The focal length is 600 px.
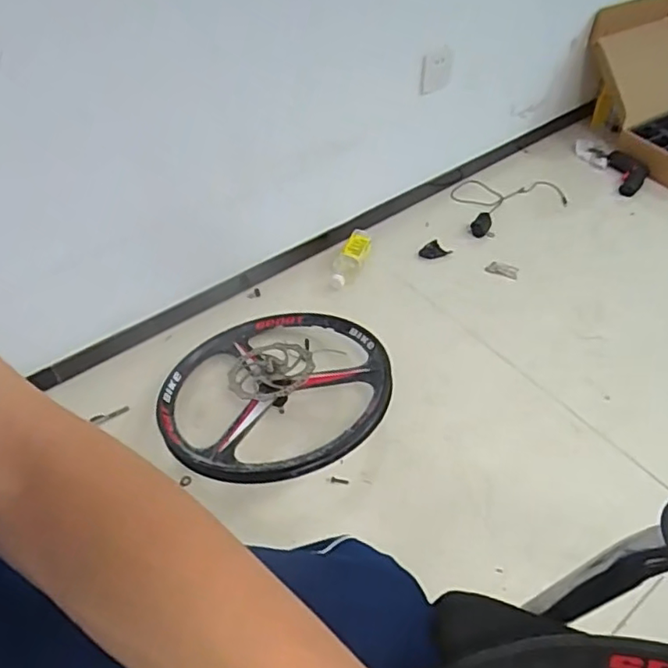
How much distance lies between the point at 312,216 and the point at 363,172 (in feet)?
0.521

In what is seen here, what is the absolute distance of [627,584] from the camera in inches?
15.22

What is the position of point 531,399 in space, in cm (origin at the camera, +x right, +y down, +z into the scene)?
(37.4, 12.5, 113.1)

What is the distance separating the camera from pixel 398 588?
0.415 metres

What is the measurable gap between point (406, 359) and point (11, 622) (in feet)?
3.165

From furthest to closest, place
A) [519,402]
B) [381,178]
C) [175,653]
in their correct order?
1. [381,178]
2. [519,402]
3. [175,653]

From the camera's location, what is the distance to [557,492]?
3.390 feet

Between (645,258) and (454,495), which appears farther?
(645,258)

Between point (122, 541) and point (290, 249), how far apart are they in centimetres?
114.6

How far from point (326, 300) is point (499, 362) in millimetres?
399

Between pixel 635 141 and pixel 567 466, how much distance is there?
3.299ft

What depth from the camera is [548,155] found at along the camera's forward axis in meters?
1.716

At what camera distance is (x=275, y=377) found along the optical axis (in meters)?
1.041

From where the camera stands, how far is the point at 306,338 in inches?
48.35

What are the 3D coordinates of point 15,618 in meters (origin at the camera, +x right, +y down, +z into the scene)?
(-0.191, 0.171, 0.359)

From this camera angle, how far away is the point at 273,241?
1.306 metres

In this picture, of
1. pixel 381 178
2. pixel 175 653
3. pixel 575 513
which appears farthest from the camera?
pixel 381 178

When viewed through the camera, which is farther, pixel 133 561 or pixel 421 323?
pixel 421 323

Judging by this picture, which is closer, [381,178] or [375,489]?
[375,489]

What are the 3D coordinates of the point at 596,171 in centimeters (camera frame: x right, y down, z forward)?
(72.9, -45.2, 166.0)

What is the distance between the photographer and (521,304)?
1.282m

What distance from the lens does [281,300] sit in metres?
1.327

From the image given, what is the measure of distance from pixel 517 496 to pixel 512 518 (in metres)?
0.038
